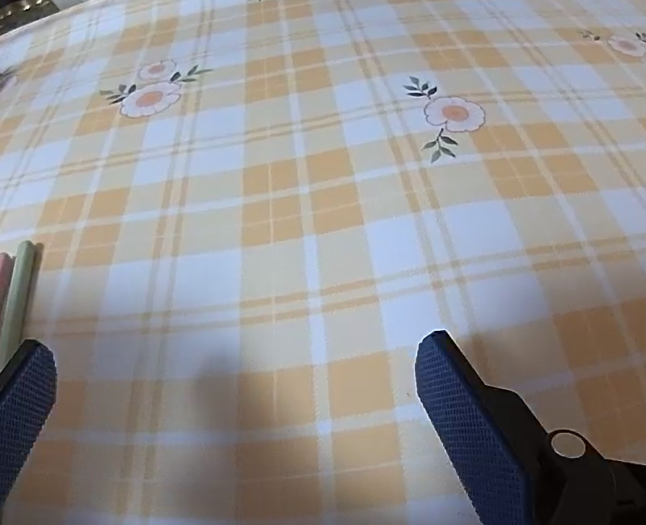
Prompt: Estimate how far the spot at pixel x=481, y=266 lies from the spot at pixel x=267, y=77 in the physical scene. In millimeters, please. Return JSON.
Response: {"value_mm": 174}

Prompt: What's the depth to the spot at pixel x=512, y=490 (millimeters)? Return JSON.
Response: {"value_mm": 75}

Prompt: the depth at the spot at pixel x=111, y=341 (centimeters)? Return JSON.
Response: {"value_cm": 17.3}

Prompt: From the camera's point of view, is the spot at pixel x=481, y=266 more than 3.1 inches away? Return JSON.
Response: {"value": true}

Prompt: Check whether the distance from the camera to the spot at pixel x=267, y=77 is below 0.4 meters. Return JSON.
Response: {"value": true}

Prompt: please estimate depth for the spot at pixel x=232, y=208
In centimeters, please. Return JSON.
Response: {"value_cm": 21.0}

